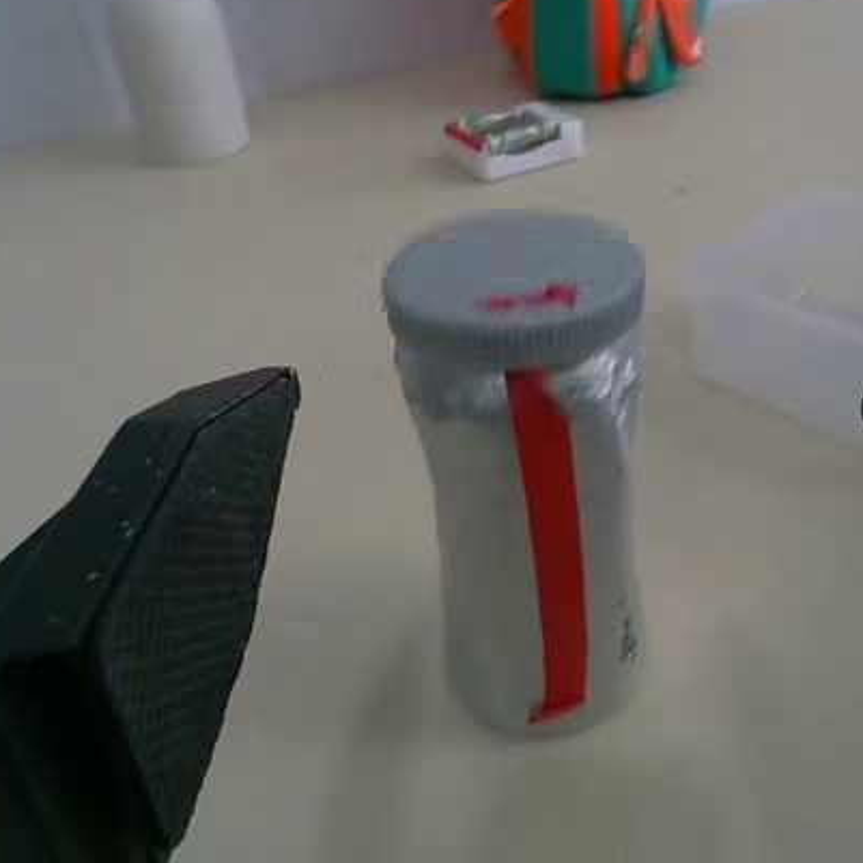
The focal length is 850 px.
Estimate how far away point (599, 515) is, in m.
0.171
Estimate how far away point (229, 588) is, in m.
0.080
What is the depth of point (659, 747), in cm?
19.6
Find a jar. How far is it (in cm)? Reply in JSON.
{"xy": [519, 500], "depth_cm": 16.6}
